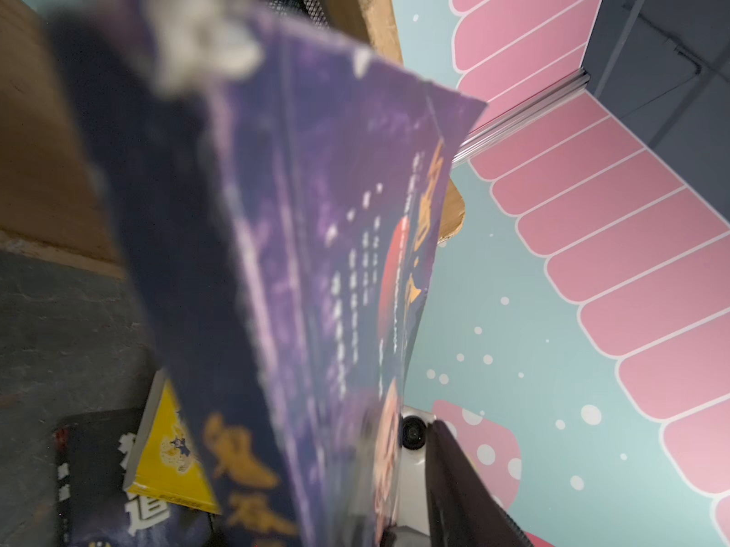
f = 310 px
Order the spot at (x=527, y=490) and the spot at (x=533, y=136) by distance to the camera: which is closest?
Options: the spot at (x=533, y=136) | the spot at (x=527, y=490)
the spot at (x=527, y=490)

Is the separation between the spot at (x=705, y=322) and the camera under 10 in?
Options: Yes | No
No

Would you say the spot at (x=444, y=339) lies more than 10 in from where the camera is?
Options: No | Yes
Yes

